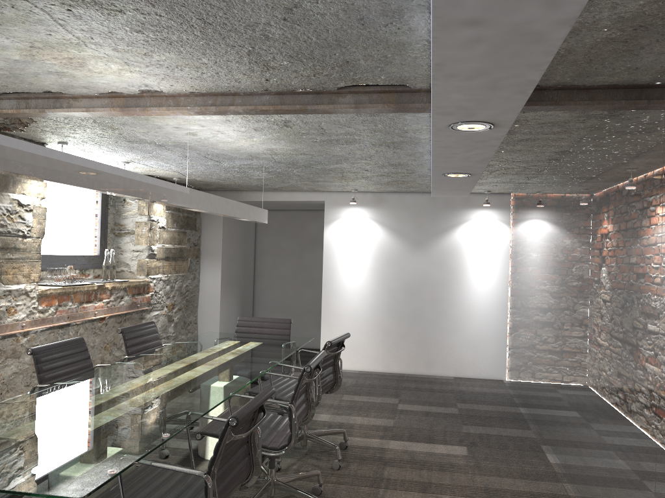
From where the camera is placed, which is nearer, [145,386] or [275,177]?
[145,386]

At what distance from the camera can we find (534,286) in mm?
4975

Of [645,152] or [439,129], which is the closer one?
[645,152]

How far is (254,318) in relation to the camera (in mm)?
4881

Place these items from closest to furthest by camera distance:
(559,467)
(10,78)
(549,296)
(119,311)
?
(10,78) → (559,467) → (549,296) → (119,311)

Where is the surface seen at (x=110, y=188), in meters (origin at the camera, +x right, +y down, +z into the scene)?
(-0.94, -0.26, 2.42)

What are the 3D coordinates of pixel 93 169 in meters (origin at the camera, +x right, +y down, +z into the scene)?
(-0.96, -0.32, 2.30)

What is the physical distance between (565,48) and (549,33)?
55 centimetres

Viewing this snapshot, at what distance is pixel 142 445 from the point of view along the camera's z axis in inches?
78.9

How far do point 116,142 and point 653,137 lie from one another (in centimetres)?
341

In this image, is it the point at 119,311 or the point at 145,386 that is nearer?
the point at 145,386

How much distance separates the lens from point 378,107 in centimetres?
260

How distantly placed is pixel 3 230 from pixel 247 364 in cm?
194

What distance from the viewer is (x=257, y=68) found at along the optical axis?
2.37 metres

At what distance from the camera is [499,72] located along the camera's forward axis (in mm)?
1910

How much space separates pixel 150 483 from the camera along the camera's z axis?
2.28 metres

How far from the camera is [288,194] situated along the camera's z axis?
707 centimetres

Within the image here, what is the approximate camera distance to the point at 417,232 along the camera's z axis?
680 centimetres

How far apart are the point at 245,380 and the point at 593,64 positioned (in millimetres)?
2190

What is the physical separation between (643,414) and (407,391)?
365 centimetres

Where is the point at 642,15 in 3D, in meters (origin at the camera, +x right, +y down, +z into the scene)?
(0.95, -0.71, 1.76)

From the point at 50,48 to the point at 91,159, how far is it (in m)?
2.93

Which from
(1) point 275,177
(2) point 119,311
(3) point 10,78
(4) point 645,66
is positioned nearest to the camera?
(4) point 645,66
